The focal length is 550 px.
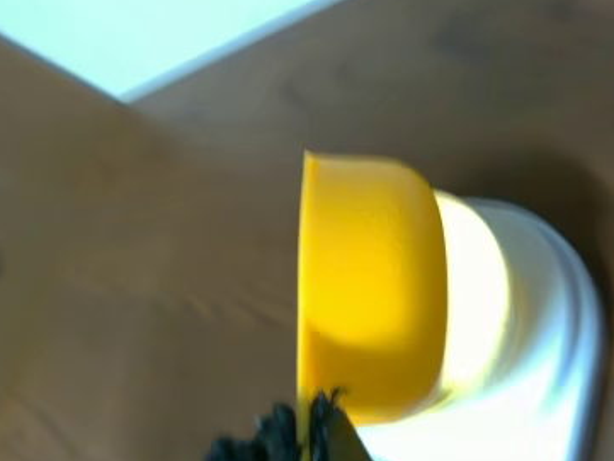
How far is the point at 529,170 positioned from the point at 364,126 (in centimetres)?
16.4

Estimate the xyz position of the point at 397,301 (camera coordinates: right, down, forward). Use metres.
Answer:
(0.017, 0.013, 0.103)

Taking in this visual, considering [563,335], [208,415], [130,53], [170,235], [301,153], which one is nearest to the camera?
[563,335]

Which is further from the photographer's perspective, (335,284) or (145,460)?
(145,460)

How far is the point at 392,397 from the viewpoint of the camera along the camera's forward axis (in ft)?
0.350

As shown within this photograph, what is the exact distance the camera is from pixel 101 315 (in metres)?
0.730

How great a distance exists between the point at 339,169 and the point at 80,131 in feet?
3.123

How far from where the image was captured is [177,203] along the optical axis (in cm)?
67.9

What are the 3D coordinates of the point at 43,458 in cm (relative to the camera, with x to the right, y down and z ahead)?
(-35.1, 30.3, 70.5)

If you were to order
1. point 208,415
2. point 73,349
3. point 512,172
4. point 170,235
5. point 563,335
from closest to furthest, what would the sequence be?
point 563,335
point 512,172
point 208,415
point 170,235
point 73,349

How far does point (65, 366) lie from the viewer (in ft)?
2.482

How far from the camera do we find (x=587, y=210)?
309mm

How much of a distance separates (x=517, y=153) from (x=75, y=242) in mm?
760

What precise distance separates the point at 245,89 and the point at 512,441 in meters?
0.506

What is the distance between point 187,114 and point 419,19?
38.1cm

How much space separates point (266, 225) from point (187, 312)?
0.436ft

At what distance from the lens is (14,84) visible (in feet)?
2.937

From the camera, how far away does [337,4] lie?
1.897ft

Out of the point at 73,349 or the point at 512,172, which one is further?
the point at 73,349

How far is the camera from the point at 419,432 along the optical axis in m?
0.306

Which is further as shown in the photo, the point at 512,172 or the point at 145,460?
the point at 145,460

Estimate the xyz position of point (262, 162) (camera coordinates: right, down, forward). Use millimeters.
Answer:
(-46, -70, 571)

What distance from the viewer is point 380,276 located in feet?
0.338
